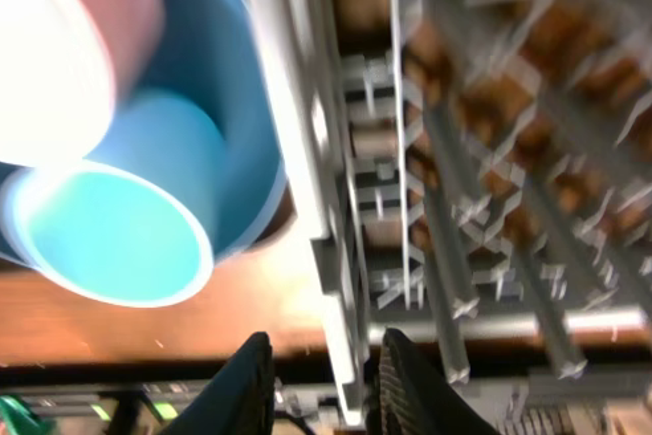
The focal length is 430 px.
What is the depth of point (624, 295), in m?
0.26
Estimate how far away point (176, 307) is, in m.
0.33
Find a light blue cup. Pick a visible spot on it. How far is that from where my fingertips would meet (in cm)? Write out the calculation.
Where the fingertips would meet: at (315, 365), depth ≈ 9.5 cm
Light blue cup: at (106, 218), depth ≈ 19.6 cm
Ahead = object depth - fingertip depth = 19.6 - 9.5 = 10.1 cm
Right of the fingertips ≈ -9.6 cm
Down from the fingertips ≈ -3.0 cm
Distance = sqrt(ahead^2 + right^2 + down^2) = sqrt(10.1^2 + (-9.6)^2 + (-3.0)^2) = 14.3 cm
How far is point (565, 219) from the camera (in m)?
0.20
